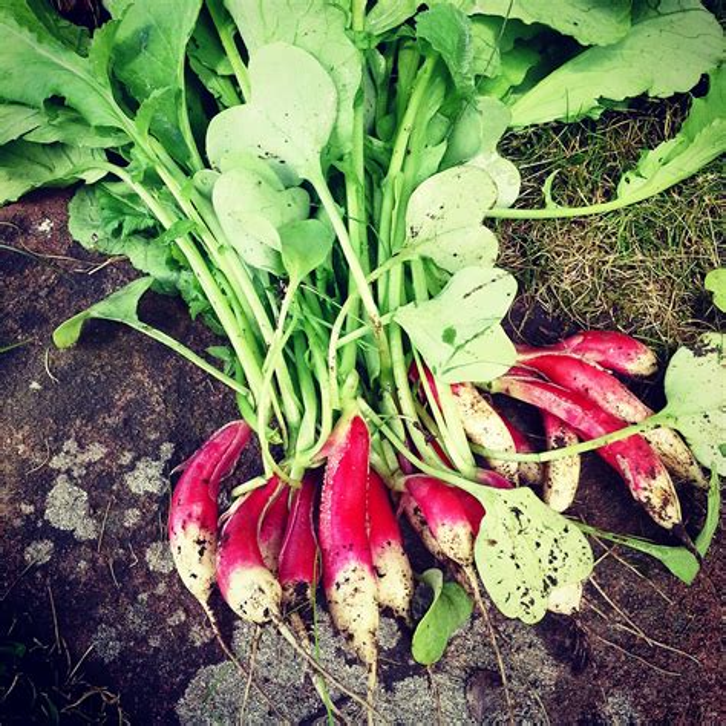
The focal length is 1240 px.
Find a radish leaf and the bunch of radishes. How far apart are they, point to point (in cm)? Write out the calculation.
Radish leaf: at (279, 112), depth ≈ 35.1 cm
Bunch of radishes: at (435, 510), depth ≈ 36.7 cm
Difference in the image plane ≈ 12.3 cm
Depth difference = 36.7 − 35.1 = 1.6 cm
Straight-line distance = √(difference in the image plane² + depth difference²) = √(12.3² + 1.6²) = 12.4 cm
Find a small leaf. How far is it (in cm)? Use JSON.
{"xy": [527, 552], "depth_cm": 35.1}
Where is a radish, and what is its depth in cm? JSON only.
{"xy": [349, 536], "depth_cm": 36.2}
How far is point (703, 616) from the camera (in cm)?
39.4
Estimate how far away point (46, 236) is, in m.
0.420
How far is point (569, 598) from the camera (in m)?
0.373
